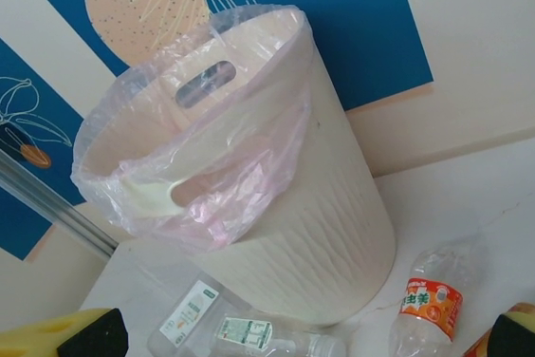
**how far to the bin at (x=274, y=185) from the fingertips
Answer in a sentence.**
It measures 7.4 inches.

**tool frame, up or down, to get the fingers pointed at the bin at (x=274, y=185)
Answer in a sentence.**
For pointing at the bin at (x=274, y=185), the required vertical shift in the gripper frame is down.

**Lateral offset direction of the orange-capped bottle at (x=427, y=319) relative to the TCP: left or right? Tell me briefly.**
Easy: right.

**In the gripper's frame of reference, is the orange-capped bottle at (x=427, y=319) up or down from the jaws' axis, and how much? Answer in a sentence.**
The gripper's vertical error to the orange-capped bottle at (x=427, y=319), expressed in its own frame, is 7.2 inches down.

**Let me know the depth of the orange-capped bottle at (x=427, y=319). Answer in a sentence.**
The camera is 13.5 inches from the orange-capped bottle at (x=427, y=319).

